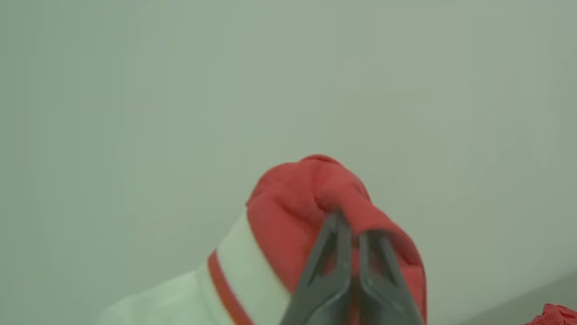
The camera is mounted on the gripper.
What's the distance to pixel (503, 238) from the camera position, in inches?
32.3 inches
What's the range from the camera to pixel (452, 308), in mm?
789 millimetres
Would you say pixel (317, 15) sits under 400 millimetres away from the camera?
no
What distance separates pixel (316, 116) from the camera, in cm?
66.1 centimetres
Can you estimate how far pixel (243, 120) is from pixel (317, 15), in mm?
203 millimetres
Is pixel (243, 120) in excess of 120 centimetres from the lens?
no
